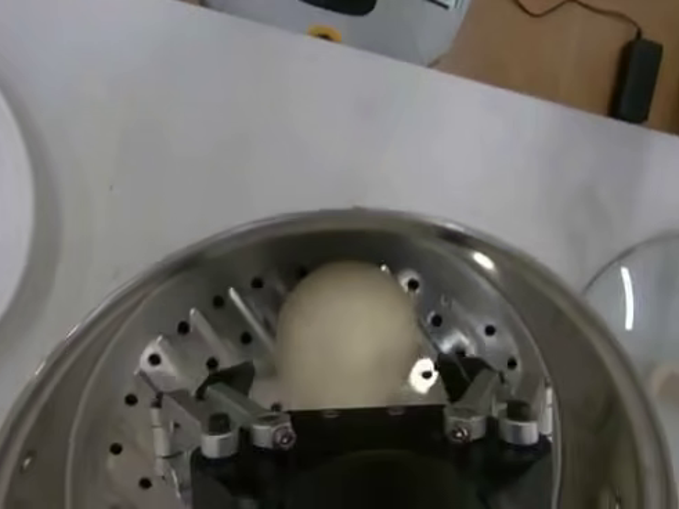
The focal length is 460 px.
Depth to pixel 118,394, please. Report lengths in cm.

22.5 cm

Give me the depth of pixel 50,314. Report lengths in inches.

14.5 in

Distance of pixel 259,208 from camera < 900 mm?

yep

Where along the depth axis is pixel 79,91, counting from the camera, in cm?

35.7 cm

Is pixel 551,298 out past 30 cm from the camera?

nope

